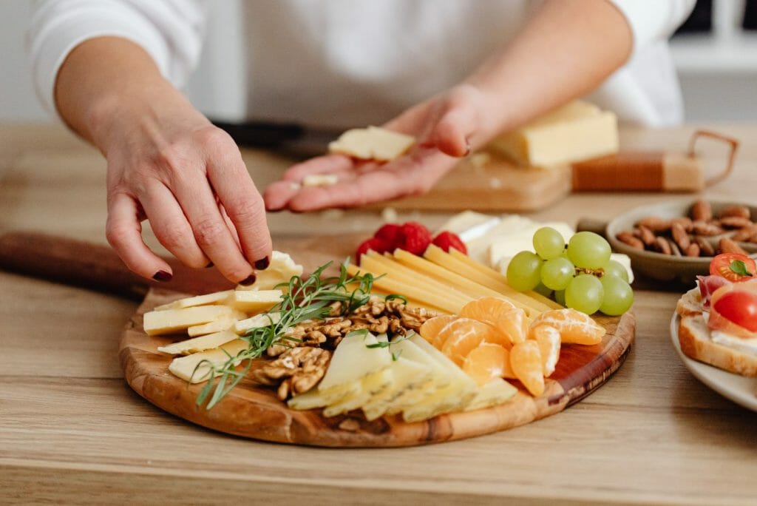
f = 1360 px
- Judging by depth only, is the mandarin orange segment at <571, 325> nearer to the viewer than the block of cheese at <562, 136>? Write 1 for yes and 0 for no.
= 1
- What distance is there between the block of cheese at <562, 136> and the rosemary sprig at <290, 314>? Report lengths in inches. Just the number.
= 15.4
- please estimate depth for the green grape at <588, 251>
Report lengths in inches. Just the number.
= 30.5
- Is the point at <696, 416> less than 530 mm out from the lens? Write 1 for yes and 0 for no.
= 0
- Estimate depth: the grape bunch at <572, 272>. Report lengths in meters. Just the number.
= 0.773
